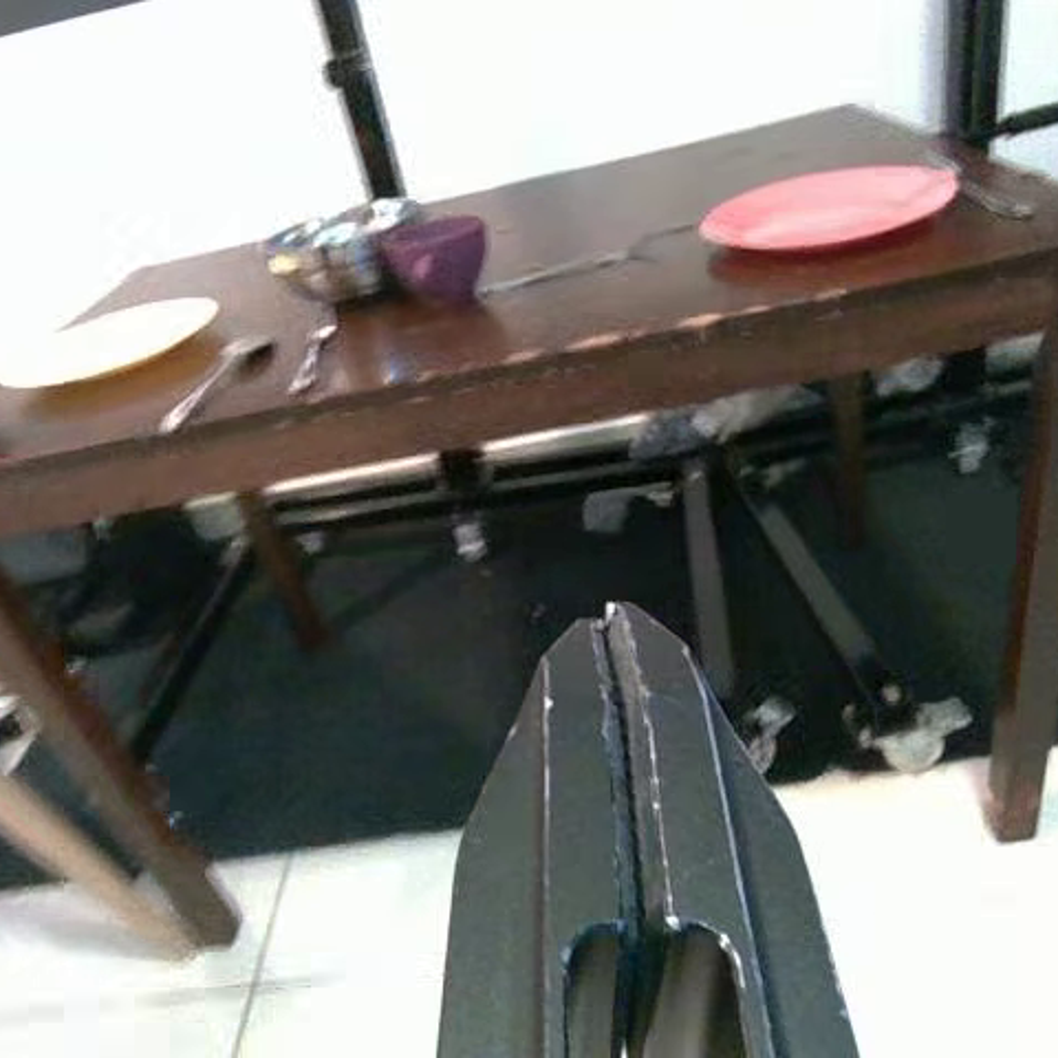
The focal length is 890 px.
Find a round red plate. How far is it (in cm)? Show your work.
Location: (829, 208)
Edge pixels: (699, 229), (958, 192)
Apparent size = sqrt((958 - 699)^2 + (229 - 192)^2) = 262 px
Real size ≈ 20.5 cm
Depth = focal length * real size / apparent size = 890 * 20.5 / 262 = 69.6 cm
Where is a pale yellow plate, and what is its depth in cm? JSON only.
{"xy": [98, 340], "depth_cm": 87.8}
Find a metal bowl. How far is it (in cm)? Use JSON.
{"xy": [329, 250], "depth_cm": 82.2}
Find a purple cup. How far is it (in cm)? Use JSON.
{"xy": [437, 258], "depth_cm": 74.6}
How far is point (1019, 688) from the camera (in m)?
0.818
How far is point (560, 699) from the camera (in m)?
0.089
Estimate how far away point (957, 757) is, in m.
1.031
